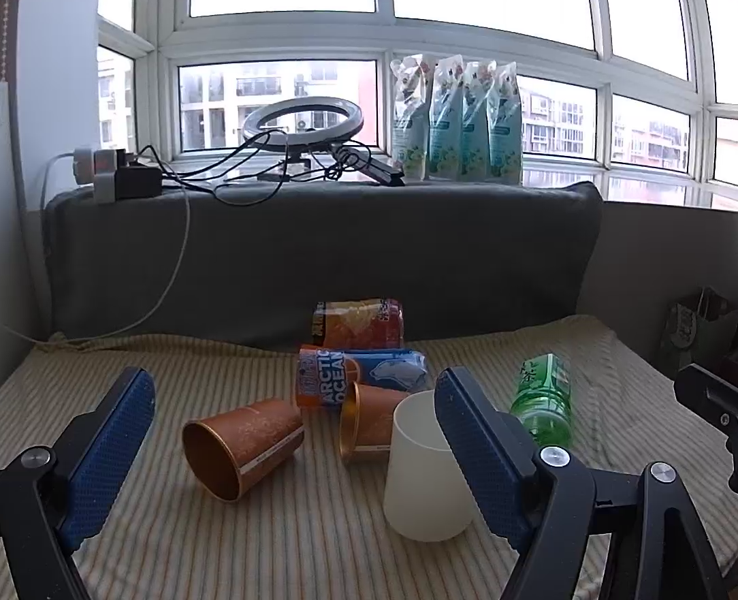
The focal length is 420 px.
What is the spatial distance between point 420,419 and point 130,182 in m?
0.446

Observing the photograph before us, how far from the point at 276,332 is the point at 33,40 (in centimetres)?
57.4

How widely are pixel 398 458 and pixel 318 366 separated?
5.91 inches

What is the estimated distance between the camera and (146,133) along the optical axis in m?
1.020

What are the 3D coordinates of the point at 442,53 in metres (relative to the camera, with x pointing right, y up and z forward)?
(0.260, 0.750, 1.132)

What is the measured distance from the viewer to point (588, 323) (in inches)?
22.30

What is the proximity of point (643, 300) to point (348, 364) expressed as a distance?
24.48 inches

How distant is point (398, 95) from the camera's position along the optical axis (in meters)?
0.685

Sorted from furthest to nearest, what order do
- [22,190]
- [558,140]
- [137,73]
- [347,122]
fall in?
[558,140], [137,73], [347,122], [22,190]

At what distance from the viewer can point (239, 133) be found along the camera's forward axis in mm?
1166

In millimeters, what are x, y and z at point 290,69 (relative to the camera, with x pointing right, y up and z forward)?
(-219, 699, 1120)

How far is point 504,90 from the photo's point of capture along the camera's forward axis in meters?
0.669

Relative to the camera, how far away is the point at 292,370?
0.467m

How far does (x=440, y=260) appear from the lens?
554mm

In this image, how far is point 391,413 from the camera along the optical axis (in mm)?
324

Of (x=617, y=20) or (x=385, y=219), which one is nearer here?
(x=385, y=219)

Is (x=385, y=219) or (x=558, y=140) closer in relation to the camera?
(x=385, y=219)
